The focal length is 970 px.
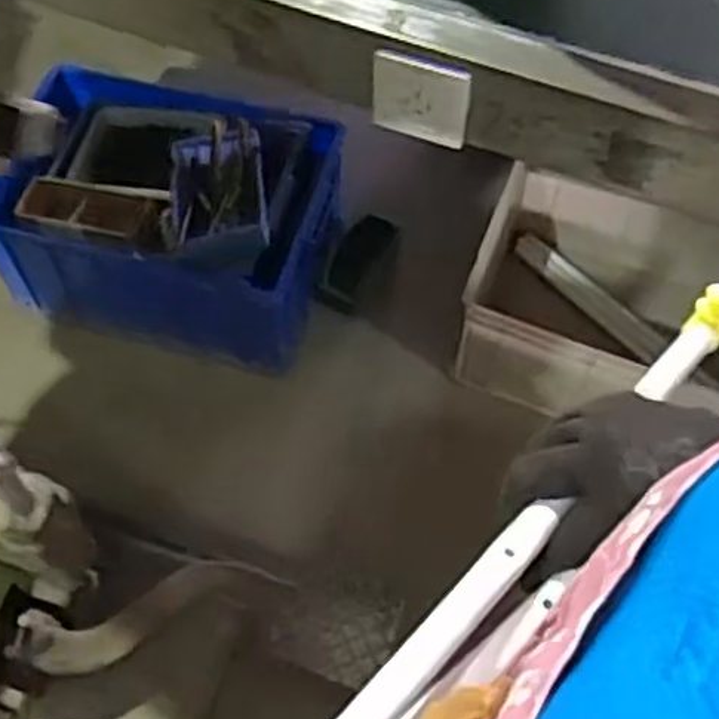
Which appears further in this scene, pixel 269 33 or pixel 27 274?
pixel 27 274

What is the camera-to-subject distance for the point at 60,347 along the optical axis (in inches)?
68.42

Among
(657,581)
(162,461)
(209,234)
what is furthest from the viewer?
(162,461)

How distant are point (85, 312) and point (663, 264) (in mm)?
1081

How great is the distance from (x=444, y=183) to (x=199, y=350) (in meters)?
0.598

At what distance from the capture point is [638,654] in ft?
0.859

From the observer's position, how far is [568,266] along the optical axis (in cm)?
182.9

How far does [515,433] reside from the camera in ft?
5.435

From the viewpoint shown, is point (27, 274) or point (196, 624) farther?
point (27, 274)

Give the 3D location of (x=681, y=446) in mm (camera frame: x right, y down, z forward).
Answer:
(145, 39, 447)

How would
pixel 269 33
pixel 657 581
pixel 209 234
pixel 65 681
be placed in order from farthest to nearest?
1. pixel 209 234
2. pixel 65 681
3. pixel 269 33
4. pixel 657 581

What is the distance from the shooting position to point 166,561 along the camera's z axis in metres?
1.468

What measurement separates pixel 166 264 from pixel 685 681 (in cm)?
137.0

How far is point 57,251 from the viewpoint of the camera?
1.556m

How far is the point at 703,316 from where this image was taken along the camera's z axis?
0.564 metres

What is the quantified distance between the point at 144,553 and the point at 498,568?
1.106 meters

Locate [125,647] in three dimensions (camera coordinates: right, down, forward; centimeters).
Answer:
(-31.7, 38.8, 131.2)

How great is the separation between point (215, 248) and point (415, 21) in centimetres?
68.7

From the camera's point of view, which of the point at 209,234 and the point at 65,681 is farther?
the point at 209,234

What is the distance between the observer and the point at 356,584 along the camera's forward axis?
4.565 ft

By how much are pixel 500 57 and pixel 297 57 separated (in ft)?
0.729

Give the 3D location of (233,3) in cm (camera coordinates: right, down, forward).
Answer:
(-11.9, -33.6, 89.1)

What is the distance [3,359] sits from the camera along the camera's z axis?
231.3 cm
